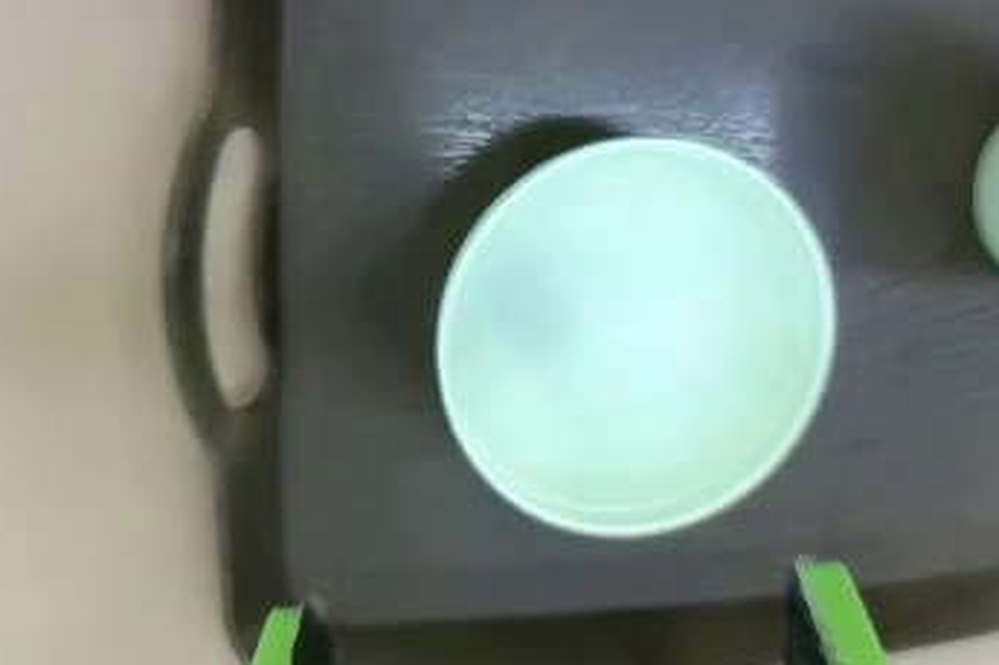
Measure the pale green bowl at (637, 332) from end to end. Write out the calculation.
Real size ~ 12.3 cm
Endpoints: (635, 137), (635, 538)
Apparent size = 538 - 137 = 401 px
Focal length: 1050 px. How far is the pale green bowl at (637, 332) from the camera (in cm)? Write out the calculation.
Depth = focal length * real size / apparent size = 1050 * 12.3 / 401 = 32.2 cm
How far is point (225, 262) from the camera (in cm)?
31.3
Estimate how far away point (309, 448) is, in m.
0.331
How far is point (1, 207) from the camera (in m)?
0.292
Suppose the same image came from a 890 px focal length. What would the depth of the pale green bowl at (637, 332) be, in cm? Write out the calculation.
Depth = focal length * real size / apparent size = 890 * 12.3 / 401 = 27.3 cm
